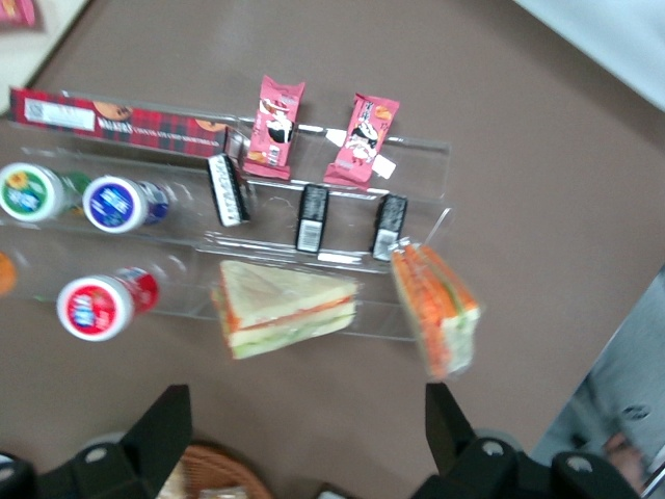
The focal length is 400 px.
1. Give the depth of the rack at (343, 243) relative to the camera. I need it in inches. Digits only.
22.6
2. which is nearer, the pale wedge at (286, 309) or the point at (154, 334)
pale wedge at (286, 309)
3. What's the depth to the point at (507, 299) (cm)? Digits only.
59.7
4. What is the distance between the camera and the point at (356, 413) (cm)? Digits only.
60.5
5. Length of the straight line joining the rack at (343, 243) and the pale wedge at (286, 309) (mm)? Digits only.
239
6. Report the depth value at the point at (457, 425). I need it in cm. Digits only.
10.9
